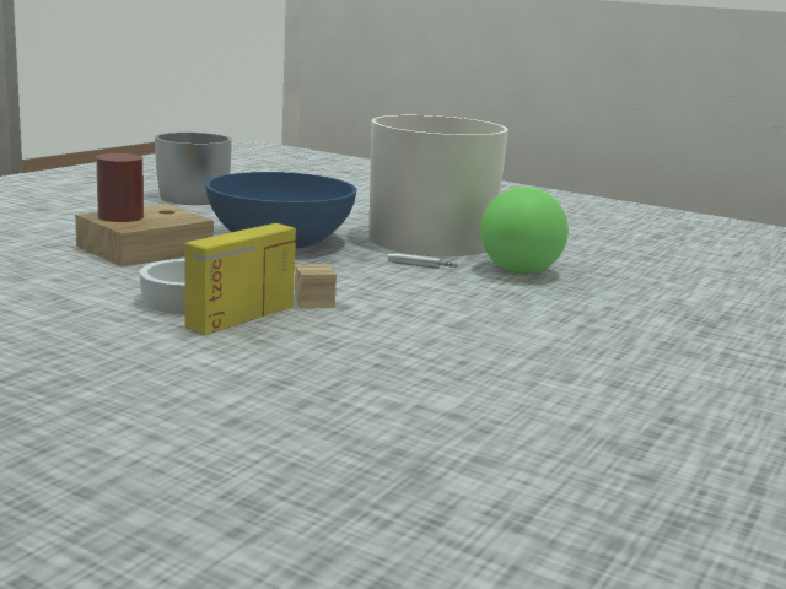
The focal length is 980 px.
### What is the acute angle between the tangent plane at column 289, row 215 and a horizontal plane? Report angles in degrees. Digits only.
74

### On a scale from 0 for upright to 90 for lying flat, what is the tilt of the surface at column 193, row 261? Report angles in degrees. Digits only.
0

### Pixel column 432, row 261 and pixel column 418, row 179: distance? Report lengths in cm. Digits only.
7

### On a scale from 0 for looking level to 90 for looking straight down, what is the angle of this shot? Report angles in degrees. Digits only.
17

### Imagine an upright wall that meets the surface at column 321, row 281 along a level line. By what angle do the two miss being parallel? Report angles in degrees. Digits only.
1

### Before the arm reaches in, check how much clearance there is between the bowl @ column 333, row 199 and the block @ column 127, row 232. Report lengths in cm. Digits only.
1

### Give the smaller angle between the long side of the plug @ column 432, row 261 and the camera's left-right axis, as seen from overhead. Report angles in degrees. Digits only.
13

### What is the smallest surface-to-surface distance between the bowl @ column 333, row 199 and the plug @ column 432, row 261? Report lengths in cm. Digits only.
5

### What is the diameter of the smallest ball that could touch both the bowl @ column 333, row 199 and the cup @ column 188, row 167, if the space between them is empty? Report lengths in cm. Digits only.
8

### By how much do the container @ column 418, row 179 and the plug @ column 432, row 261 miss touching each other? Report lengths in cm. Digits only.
3

